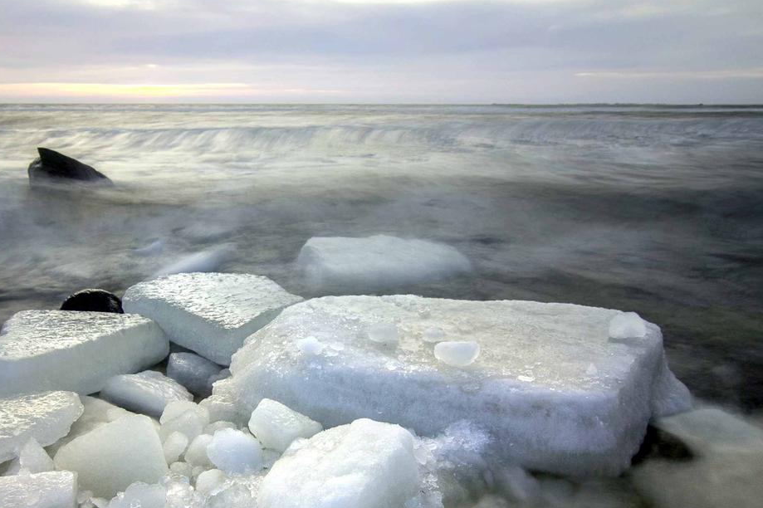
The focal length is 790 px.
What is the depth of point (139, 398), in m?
1.98
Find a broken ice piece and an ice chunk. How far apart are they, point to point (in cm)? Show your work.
Broken ice piece: pixel (68, 350), depth ≈ 197.1 cm
Ice chunk: pixel (471, 390), depth ≈ 169.4 cm
Difference in the image plane ≈ 96.5 cm
Depth difference = 197.1 - 169.4 = 27.7 cm
Straight-line distance = sqrt(difference in the image plane^2 + depth difference^2) = sqrt(96.5^2 + 27.7^2) = 100.4 cm
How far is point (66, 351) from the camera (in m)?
1.97
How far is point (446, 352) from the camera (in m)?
1.77
